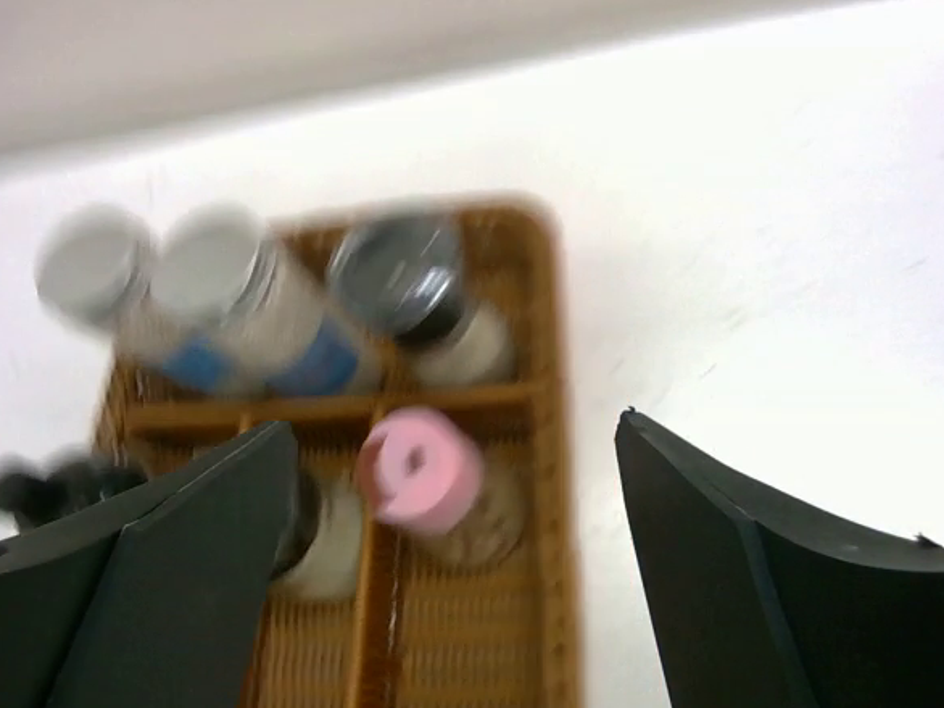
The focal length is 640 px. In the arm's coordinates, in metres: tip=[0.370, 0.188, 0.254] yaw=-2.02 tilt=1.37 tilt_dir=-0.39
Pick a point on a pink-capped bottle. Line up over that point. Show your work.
Pink-capped bottle: at (427, 481)
Going straight down, the gripper lands at: (564, 558)
Error right in the picture ≈ -0.048 m
Error up in the picture ≈ 0.026 m
Picture right, in the arm's axes = (cos(yaw), sin(yaw)) = (cos(-2.02), sin(-2.02)) = (-0.434, -0.901)
Picture up, in the arm's axes = (-sin(yaw), cos(yaw)) = (0.901, -0.434)
Move = error right × picture right + error up × picture up = -0.048 × (-0.434, -0.901) + 0.026 × (0.901, -0.434) = (0.044, 0.032) m
New position = tip + move = (0.370, 0.188) + (0.044, 0.032) = (0.414, 0.220) m
Distance to move = √(0.044² + 0.032²) = 0.054 m
Lined up before moving (within 0.02 m)? 0.054 ≥ 0.02, so no
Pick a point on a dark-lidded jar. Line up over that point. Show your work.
Dark-lidded jar: at (395, 270)
Going straight down, the gripper lands at: (564, 558)
Error right in the picture ≈ -0.056 m
Error up in the picture ≈ 0.115 m
Picture right, in the arm's axes = (cos(yaw), sin(yaw)) = (cos(-2.02), sin(-2.02)) = (-0.434, -0.901)
Picture up, in the arm's axes = (-sin(yaw), cos(yaw)) = (0.901, -0.434)
Move = error right × picture right + error up × picture up = -0.056 × (-0.434, -0.901) + 0.115 × (0.901, -0.434) = (0.128, 0.001) m
New position = tip + move = (0.370, 0.188) + (0.128, 0.001) = (0.498, 0.189) m
Distance to move = √(0.128² + 0.001²) = 0.128 m
Lined up before moving (within 0.02 m)? 0.128 ≥ 0.02, so no
